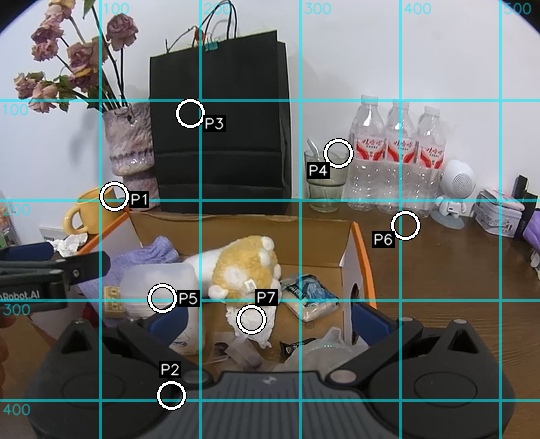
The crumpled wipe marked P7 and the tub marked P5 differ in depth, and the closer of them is the tub.
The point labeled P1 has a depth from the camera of 0.46 metres.
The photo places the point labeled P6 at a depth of 0.43 metres.
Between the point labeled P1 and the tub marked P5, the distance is 0.40 metres.
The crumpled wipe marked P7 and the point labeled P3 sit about 0.36 metres from each other.
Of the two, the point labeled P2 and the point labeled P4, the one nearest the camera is the point labeled P2.
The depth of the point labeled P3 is 0.38 metres.
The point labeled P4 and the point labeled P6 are 0.19 metres apart.
